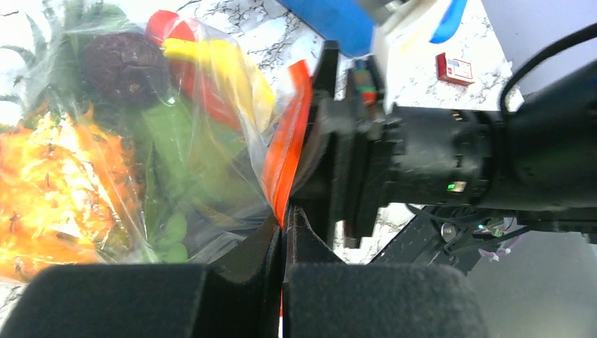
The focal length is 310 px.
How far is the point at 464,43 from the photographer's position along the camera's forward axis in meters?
0.509

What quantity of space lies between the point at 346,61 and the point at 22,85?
12.63 inches

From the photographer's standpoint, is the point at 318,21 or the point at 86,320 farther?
the point at 318,21

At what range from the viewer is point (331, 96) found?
20.1 cm

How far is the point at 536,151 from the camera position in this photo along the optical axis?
0.135 m

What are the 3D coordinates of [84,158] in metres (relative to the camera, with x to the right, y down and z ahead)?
(-0.154, -0.010, 0.214)

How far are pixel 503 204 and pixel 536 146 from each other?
1.72 inches

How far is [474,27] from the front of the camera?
52.9cm

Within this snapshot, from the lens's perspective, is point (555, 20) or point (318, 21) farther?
point (555, 20)

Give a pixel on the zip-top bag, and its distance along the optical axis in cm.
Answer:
(176, 141), 22.2 cm

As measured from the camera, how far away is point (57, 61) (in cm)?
23.4

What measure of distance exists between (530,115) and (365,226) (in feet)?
0.307

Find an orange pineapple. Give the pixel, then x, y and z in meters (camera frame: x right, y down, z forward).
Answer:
(56, 190), at (-0.168, 0.012, 0.206)

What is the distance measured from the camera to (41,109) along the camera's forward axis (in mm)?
223

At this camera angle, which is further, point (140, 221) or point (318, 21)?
point (318, 21)

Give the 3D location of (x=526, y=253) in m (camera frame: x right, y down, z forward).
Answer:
(0.394, 0.140, 0.527)

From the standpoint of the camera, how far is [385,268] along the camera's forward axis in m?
0.034

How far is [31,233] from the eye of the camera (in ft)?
0.647

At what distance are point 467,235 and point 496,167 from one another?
13.60 inches

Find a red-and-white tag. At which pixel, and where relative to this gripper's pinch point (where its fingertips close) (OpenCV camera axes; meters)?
(457,68), offset (0.250, -0.180, 0.321)
